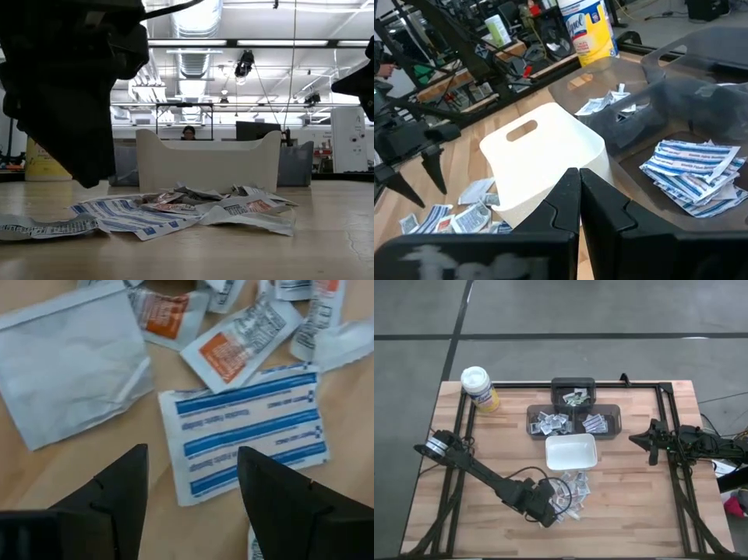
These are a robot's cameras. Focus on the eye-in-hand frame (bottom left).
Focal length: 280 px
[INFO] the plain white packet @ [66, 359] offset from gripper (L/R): left by 5.8 cm
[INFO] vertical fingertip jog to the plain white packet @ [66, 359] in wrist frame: up by 3.4 cm
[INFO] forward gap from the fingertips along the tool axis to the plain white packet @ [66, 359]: 2.9 cm
